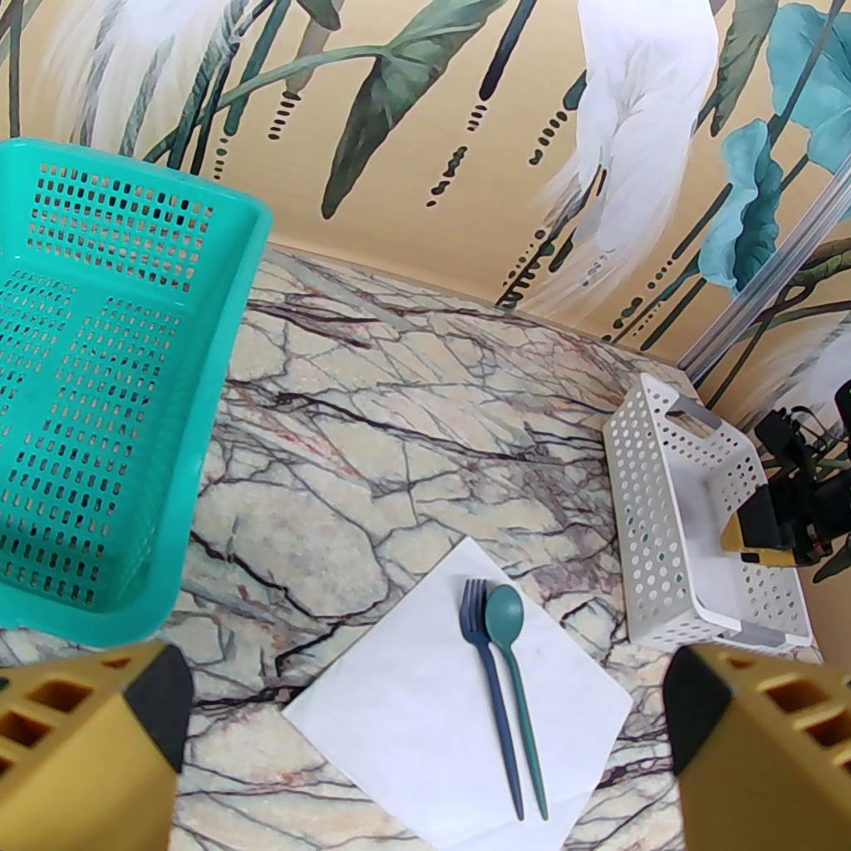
left or right for the green spoon at x=503, y=617
1) right
2) left
=> 1)
left or right for the dark fork at x=491, y=689
1) left
2) right
=> 2)
Compute the distance along the gripper's forward axis from the finger tips to the dark fork at x=491, y=689.
1) 28.9 cm
2) 111.0 cm
3) 56.6 cm
4) 14.7 cm
=> 4)
The white paper napkin at x=413, y=715 within 10 cm of the fingers' ends?
1) Yes
2) No
=> 2)
Would a 50 cm advance of the TCP along its approach vector fall short of the green spoon at x=503, y=617?
1) No
2) Yes
=> 1)
My hand camera: how far up or down to the dark fork at x=491, y=689 from my aim?
1) down 23.2 cm
2) up 23.2 cm
=> 1)
